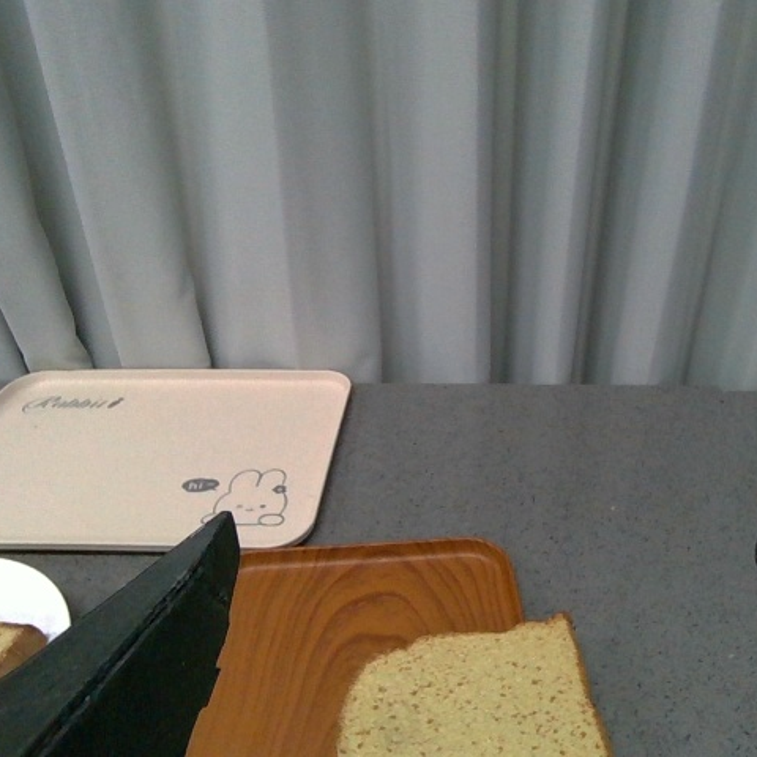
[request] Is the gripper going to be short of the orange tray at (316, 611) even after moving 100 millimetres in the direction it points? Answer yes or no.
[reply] yes
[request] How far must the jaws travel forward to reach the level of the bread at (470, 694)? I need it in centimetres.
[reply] 14.3 centimetres
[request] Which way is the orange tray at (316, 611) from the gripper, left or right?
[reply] left
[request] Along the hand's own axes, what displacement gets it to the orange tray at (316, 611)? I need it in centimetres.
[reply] left by 9.1 centimetres; down by 28.3 centimetres; forward by 22.2 centimetres
